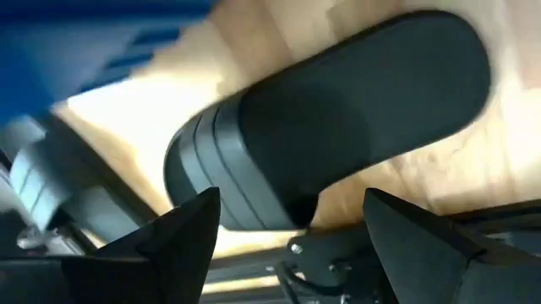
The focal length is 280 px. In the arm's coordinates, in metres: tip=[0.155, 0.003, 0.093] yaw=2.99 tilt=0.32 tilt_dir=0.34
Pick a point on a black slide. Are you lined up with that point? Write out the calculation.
Black slide: at (382, 95)
Spot straight below the gripper: (324, 124)
Offset right in the picture: about 0.032 m
Offset up in the picture: about 0.021 m
Picture right, in the arm's axes = (cos(yaw), sin(yaw)) = (cos(2.99), sin(2.99)) = (-0.989, 0.151)
Picture up, in the arm's axes = (-sin(yaw), cos(yaw)) = (-0.151, -0.989)
Move = offset right * picture right + offset up * picture up = 0.032 * (-0.989, 0.151) + 0.021 * (-0.151, -0.989) = (-0.035, -0.016) m
New position = tip + move = (0.155, 0.003) + (-0.035, -0.016) = (0.120, -0.013) m
Distance to move = sqrt((-0.035)^2 + (-0.016)^2) = 0.038 m
Lined up (within 0.02 m)? 0.038 >= 0.02, so no
